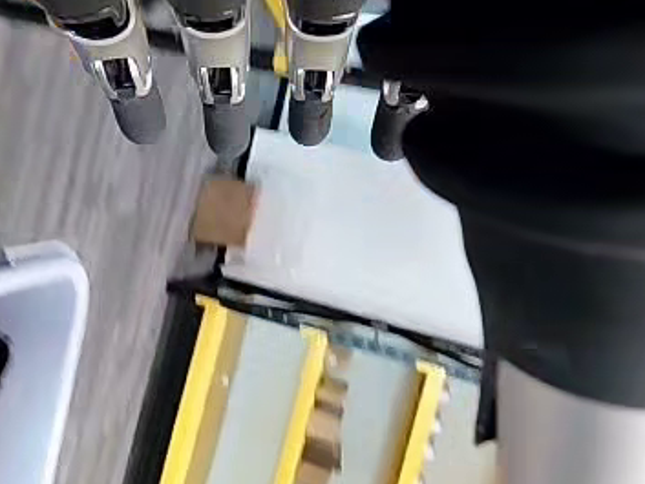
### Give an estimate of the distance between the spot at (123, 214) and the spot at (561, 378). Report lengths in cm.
approx. 118 centimetres

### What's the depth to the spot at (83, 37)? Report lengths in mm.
approx. 126 millimetres

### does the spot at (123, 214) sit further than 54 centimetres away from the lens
yep

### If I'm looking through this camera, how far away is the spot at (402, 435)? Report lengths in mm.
approx. 1641 millimetres

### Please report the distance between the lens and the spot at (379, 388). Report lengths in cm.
approx. 164 centimetres

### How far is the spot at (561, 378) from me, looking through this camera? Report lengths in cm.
approx. 7 centimetres

